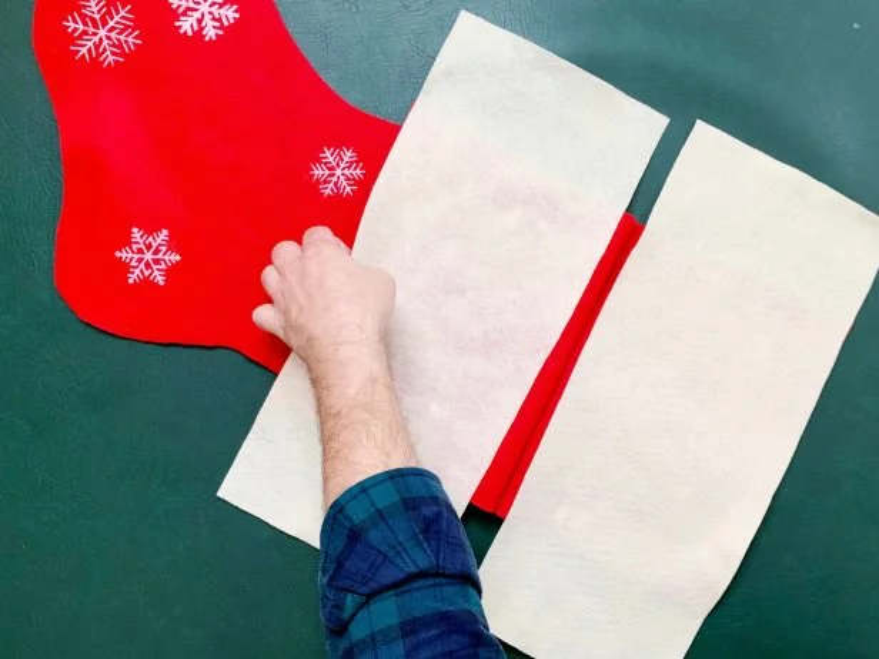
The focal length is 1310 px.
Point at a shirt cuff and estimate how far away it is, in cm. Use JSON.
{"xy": [388, 541], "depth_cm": 96.8}
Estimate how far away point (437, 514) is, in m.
0.990
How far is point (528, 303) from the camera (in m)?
1.106
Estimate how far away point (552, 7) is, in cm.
111.8
